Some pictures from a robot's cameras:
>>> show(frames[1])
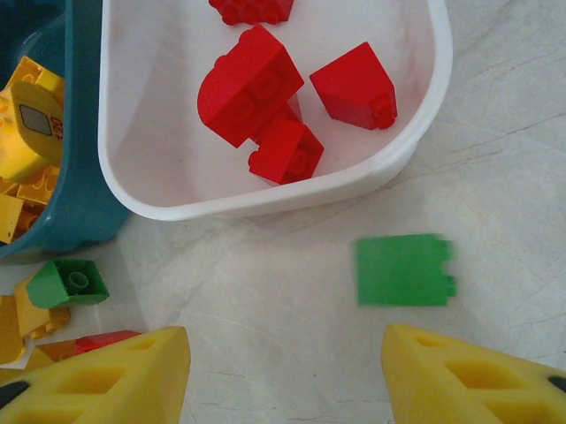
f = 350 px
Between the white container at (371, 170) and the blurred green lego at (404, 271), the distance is 64 millimeters.
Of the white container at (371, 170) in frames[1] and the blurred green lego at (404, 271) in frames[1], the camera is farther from the blurred green lego.
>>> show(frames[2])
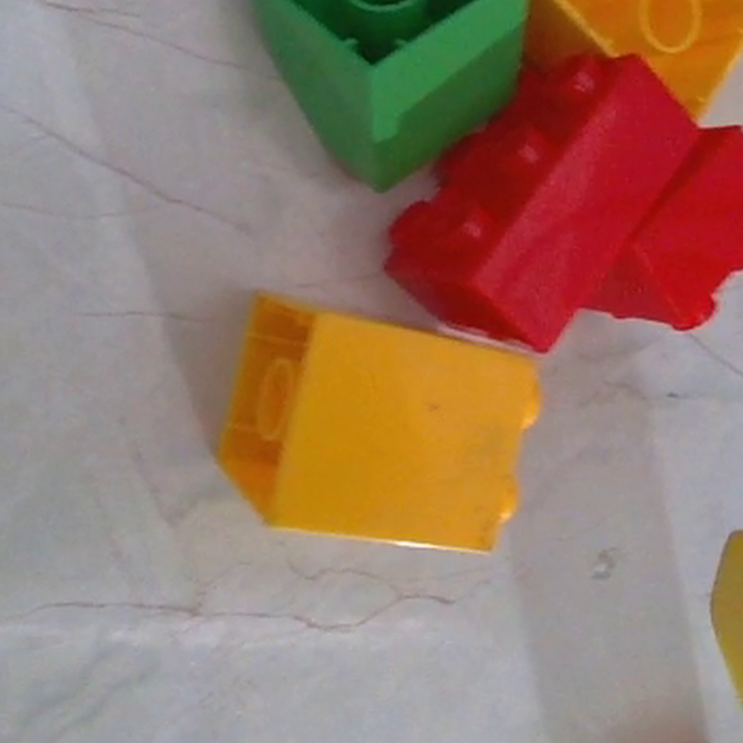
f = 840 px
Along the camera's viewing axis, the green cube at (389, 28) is 128 millimeters out.
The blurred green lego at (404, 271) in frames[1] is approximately 42 millimeters in width.
